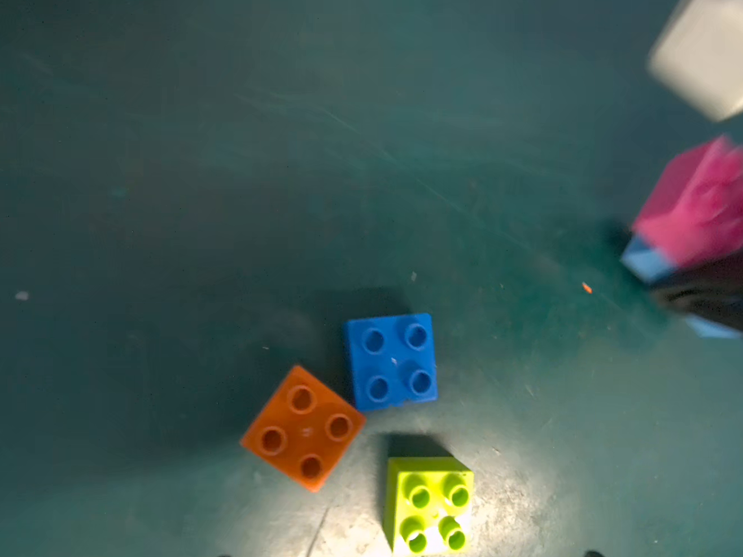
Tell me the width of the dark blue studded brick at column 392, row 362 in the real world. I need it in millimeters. roughly 31 mm
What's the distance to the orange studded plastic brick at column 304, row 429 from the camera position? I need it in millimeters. 130 mm from the camera.
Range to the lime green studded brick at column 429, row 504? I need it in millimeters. About 141 mm.
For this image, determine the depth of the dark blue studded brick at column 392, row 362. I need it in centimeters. 13.8 cm, roughly.
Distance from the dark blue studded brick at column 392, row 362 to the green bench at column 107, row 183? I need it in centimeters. I get 11.2 cm.
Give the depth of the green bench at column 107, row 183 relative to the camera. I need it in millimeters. Its depth is about 128 mm.
